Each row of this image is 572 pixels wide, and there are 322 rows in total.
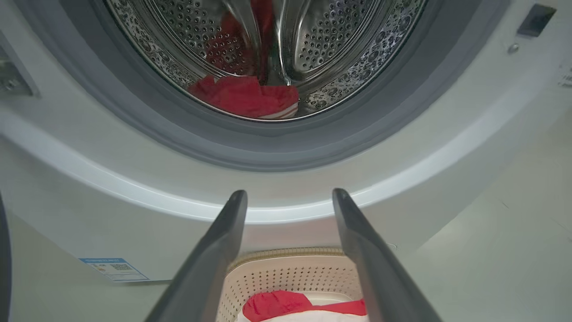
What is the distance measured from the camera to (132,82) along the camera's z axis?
0.614 feet

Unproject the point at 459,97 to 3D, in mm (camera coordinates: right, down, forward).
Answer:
(170, -73, 210)

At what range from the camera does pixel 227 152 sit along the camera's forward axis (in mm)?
246

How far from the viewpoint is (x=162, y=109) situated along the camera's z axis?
208 mm

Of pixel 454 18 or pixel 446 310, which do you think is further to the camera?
pixel 446 310

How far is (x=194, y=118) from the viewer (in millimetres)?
222

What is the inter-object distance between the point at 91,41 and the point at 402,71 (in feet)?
0.864

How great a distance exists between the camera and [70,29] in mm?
149

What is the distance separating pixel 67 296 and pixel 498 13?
630 mm

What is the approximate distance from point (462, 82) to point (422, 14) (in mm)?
72

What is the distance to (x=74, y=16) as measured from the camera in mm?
146

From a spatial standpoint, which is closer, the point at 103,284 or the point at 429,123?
the point at 429,123

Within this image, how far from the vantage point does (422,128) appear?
0.234m

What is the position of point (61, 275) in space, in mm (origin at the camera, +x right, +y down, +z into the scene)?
(-375, 172, 339)

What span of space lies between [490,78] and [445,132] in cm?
6.1

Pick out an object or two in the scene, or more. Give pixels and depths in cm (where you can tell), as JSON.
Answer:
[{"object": "grey gasket", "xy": [232, 147], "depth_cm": 24.5}, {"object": "drum", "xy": [348, 40]}]

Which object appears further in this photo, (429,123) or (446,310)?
(446,310)

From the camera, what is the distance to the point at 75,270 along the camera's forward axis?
35.1 centimetres
